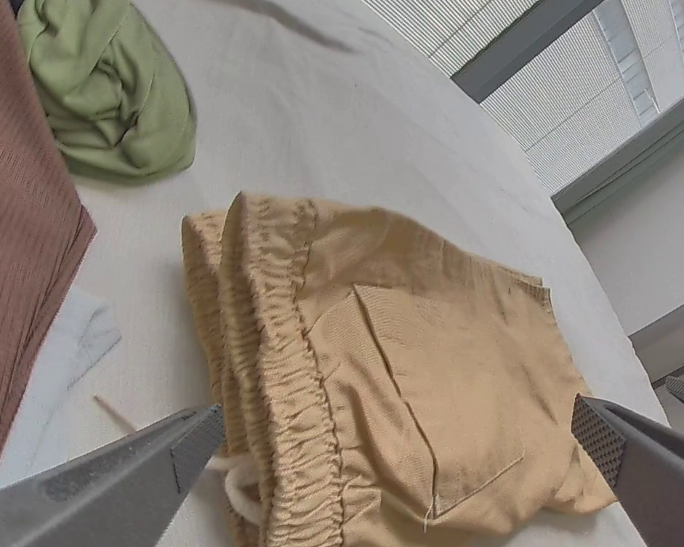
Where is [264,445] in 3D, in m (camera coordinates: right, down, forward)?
(-0.027, 0.059, 0.125)

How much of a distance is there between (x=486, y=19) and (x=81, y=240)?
58.12 inches

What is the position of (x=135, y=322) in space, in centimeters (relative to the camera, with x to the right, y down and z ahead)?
(-8.8, 2.2, 15.2)

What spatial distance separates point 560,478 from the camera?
23.7cm

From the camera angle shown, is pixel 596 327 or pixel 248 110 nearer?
pixel 248 110

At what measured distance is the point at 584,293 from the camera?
77.3 cm

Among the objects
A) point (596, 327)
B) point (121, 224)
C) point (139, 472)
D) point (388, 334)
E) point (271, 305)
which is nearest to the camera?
point (139, 472)

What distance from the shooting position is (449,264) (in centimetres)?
28.9

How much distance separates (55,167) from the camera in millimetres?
139

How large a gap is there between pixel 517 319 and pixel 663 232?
1.898 meters

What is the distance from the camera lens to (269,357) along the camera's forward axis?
129 millimetres

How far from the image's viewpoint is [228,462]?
0.138 meters

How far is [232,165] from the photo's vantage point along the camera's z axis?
9.22 inches

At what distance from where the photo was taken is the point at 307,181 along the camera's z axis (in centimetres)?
27.8

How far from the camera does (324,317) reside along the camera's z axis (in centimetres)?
17.5

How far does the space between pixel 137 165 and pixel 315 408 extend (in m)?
0.141

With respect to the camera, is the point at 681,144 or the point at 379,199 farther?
the point at 681,144

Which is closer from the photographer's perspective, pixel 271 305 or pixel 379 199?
pixel 271 305

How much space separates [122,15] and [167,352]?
18.2cm

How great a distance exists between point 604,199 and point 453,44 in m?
1.238

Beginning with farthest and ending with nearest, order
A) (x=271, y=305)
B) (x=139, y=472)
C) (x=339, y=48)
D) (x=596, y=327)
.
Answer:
(x=596, y=327)
(x=339, y=48)
(x=271, y=305)
(x=139, y=472)

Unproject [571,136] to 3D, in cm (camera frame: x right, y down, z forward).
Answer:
(112.7, -65.5, 155.3)

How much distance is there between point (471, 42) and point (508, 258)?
1120 millimetres
